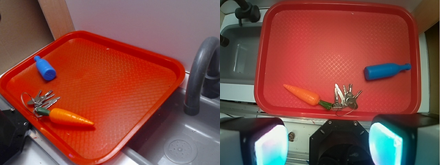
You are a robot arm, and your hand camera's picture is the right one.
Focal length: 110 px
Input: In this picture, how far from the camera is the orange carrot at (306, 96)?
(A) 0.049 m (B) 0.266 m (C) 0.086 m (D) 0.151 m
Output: B
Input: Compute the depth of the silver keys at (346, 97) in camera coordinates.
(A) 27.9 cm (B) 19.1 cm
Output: A
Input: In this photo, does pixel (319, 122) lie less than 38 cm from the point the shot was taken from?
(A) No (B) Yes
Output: B
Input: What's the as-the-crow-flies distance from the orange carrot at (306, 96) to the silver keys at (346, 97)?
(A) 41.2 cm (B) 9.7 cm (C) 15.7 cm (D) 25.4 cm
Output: B
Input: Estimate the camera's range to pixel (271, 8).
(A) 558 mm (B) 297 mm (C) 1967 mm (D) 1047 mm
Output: B
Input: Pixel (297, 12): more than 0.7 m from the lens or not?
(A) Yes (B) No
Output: B
